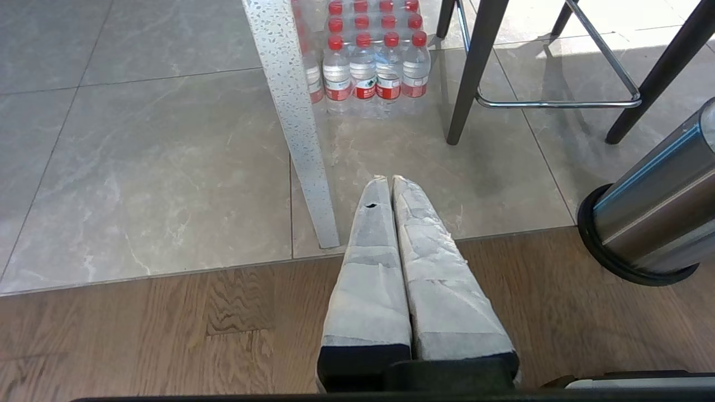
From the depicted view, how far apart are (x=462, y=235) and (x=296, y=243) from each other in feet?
1.151

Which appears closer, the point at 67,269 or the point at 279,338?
the point at 279,338

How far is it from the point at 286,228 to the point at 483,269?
0.418 m

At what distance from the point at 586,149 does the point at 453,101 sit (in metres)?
0.342

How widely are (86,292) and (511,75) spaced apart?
1149mm

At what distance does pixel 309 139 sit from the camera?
1.540 ft

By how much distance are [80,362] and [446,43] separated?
3.867ft

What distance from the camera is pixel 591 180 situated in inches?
32.79

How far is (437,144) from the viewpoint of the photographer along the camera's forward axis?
0.899m

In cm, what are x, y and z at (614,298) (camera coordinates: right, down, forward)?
(49.5, 17.7, 69.7)

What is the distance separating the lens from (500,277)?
72.4 centimetres

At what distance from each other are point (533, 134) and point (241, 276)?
2.515ft

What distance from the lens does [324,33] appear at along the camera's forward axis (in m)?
0.849

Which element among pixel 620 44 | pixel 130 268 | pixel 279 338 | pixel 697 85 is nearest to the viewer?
pixel 279 338

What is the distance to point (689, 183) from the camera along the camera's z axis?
528 millimetres

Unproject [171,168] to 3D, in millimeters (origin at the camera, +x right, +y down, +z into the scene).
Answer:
(-448, -93, 882)

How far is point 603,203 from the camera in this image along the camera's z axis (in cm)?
72.5

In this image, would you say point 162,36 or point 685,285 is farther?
point 162,36

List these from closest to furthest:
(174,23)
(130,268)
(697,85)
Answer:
1. (130,268)
2. (697,85)
3. (174,23)

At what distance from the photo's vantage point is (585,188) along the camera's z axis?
2.699ft

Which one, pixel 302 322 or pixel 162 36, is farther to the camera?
pixel 162 36

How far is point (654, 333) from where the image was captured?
66.5 centimetres

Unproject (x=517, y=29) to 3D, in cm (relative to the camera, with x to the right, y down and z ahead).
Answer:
(49.5, -54.7, 111.8)
